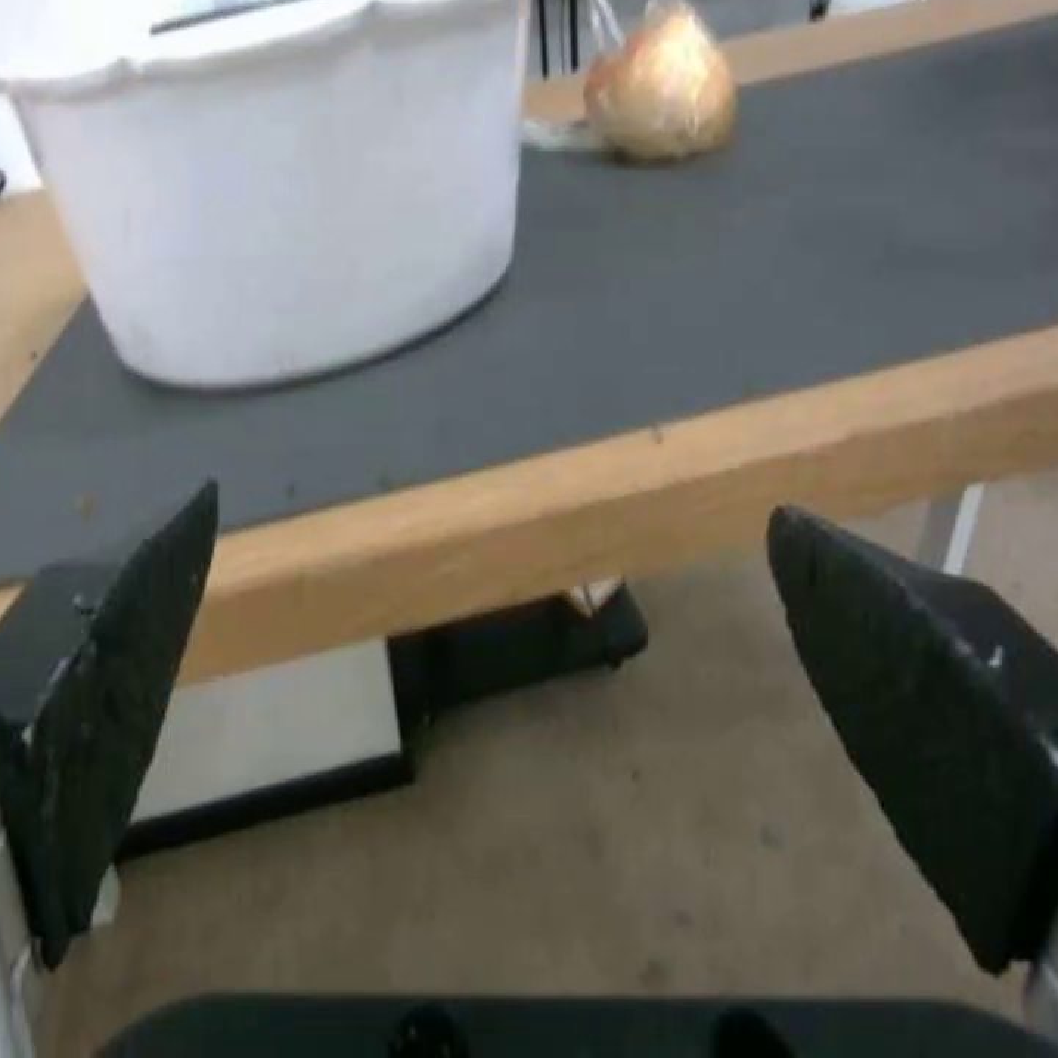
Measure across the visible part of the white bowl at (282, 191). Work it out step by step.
Physical span ≈ 17.4 cm
Edge pixels: (70, 244), (518, 134)
Span in pixels = √((518 − 70)² + (244 − 134)²) = 461 px
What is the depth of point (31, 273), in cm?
47.8
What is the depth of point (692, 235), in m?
0.328
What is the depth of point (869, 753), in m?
0.098
